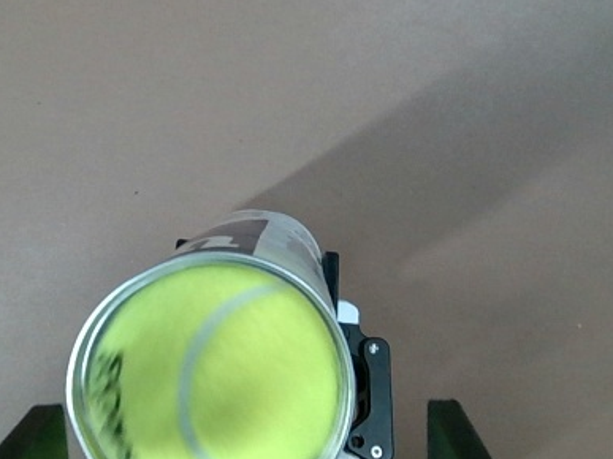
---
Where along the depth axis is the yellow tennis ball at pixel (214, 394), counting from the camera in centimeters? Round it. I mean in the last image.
17 cm
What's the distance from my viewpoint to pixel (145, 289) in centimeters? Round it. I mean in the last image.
16 cm
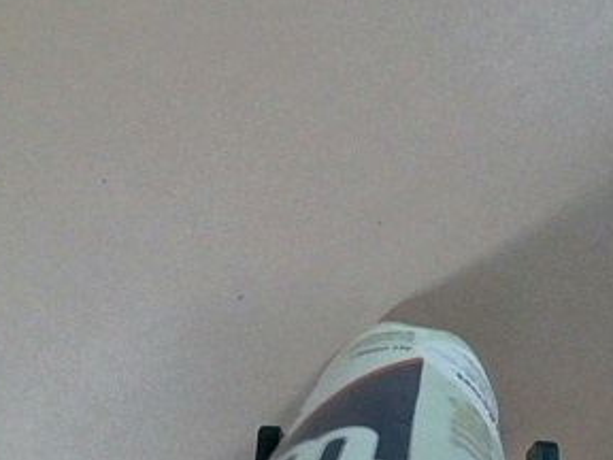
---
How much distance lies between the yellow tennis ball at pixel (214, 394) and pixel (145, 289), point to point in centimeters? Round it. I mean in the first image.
3 cm
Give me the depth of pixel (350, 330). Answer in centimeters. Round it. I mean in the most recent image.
36 cm
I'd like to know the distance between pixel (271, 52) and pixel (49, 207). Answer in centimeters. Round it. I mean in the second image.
12 cm
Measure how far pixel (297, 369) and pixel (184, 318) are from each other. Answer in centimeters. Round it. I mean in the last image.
6 cm
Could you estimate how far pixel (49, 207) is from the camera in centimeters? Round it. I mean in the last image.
38 cm
